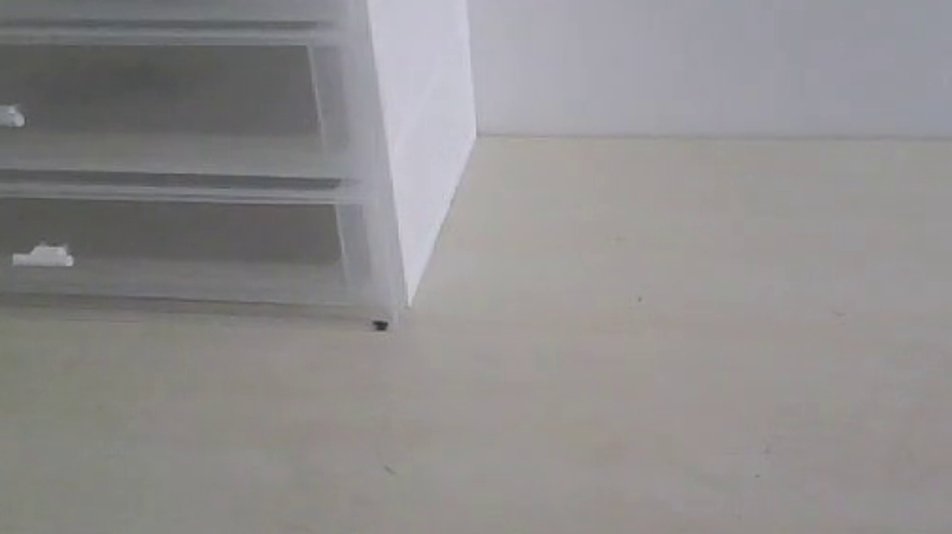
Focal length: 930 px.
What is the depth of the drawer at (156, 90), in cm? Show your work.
Actual size: about 6.0 cm
Edge pixels: (155, 171), (158, 45)
Size in pixels = sqrt((158 - 155)^2 + (171 - 45)^2) = 126 px
Distance from the camera = focal length * actual size / size in pixels = 930 * 6.0 / 126 = 44.3 cm
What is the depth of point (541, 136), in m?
0.669
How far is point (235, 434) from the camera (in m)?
0.407
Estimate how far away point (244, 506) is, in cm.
37.2
